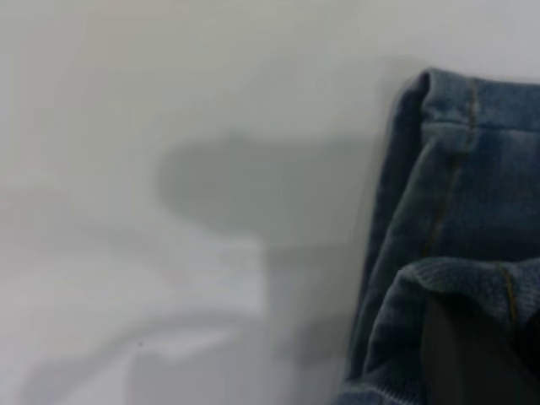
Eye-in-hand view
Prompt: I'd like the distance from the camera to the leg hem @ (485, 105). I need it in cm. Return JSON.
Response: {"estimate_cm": 16.1}

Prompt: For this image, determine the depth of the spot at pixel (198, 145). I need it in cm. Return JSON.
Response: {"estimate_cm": 15.5}

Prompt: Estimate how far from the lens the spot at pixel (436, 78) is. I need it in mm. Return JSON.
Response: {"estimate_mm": 160}

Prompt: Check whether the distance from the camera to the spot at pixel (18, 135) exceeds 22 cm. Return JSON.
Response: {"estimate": false}

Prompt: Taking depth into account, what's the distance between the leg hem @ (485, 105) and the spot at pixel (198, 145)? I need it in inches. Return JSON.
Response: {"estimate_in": 3.5}

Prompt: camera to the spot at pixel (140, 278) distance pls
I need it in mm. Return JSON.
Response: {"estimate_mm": 151}

